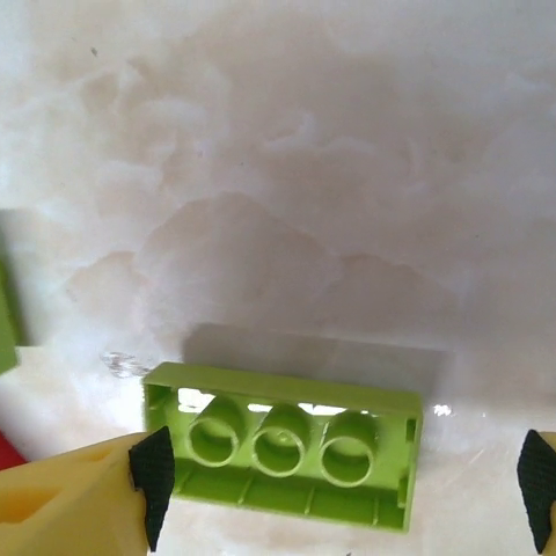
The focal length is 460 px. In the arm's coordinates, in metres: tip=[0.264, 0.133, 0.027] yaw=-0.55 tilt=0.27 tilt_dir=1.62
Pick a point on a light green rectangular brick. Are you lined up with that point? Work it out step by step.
Light green rectangular brick: pixel (278, 445)
Going straight down, the gripper lands at: (351, 427)
Offset right in the picture ~ -0.018 m
Offset up in the picture ~ -0.009 m
Picture right, in the arm's axes = (cos(yaw), sin(yaw)) = (cos(-0.55), sin(-0.55)) = (0.853, -0.523)
Picture up, in the arm's axes = (-sin(yaw), cos(yaw)) = (0.523, 0.853)
Move = offset right * picture right + offset up * picture up = -0.018 * (0.853, -0.523) + (-0.009) * (0.523, 0.853) = (-0.020, 0.002) m
Goal = tip + move = (0.264, 0.133) + (-0.020, 0.002) = (0.244, 0.135) m
Length of the move = sqrt((-0.020)**2 + 0.002**2) = 0.02010 m
Lined up (within 0.02 m)? 0.02010 >= 0.02, so no
